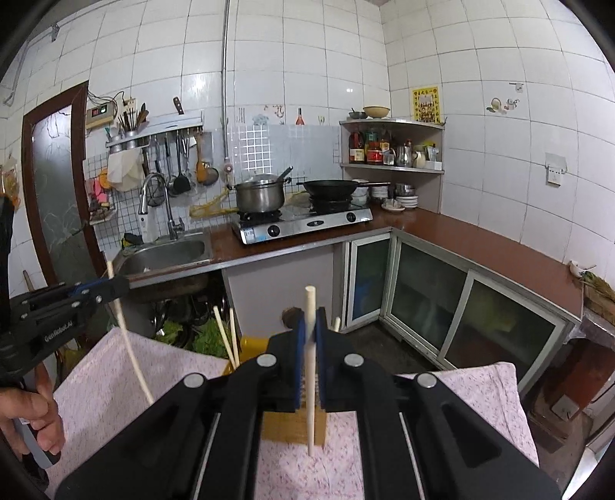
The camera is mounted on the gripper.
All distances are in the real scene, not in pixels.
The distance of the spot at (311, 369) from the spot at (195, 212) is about 1353 mm.
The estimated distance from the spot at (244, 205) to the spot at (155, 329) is 897 mm.
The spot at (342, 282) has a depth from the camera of 1265 mm.
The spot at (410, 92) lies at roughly 1418 mm from the camera.
